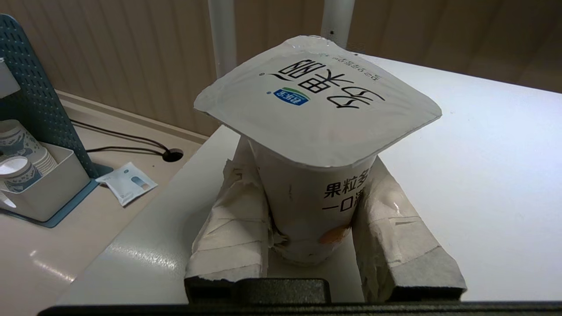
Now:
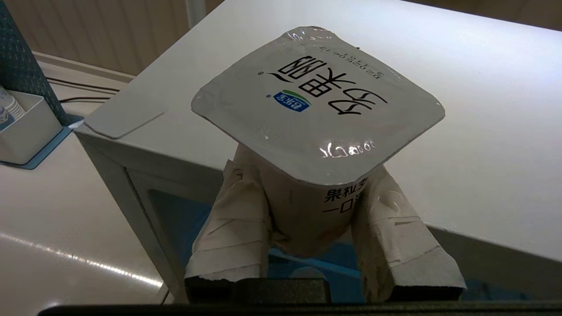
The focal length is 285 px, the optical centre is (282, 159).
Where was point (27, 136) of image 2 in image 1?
[52, 192]
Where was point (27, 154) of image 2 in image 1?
[49, 211]
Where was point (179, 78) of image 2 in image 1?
out of view
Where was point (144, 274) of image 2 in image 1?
out of view
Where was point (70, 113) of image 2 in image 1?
[101, 164]
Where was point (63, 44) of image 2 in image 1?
[105, 91]
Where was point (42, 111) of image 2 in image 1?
[70, 165]
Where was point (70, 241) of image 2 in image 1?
out of view
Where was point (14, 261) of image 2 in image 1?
out of view
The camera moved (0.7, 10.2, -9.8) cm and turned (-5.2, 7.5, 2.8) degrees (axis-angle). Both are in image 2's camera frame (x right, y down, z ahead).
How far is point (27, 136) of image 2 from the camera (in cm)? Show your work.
In image 1: (52, 192)
Lens distortion: small
With the camera's turn undone = (52, 192) rotated by (5.2, -7.5, -2.8) degrees = (-13, 182)
Disparity in y = 182 - 136 = 46 px
Pixels from centre = 182 - 159 = 23 px
Depth = (focal length × move down - pixels from centre × move ahead) / disparity = (285 × 10.2 - 23 × (-9.8)) / 46 = (2907 - (-225.4)) / 46 = 3132.4 / 46 = 68.1 cm
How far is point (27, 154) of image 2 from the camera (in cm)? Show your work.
In image 1: (49, 211)
Lens distortion: small
With the camera's turn undone = (49, 211) rotated by (5.2, -7.5, -2.8) degrees = (-14, 203)
Disparity in y = 203 - 154 = 49 px
Pixels from centre = 203 - 159 = 44 px
Depth = (focal length × move down - pixels from centre × move ahead) / disparity = (285 × 10.2 - 44 × (-9.8)) / 49 = (2907 - (-431.2)) / 49 = 3338.2 / 49 = 68.1 cm
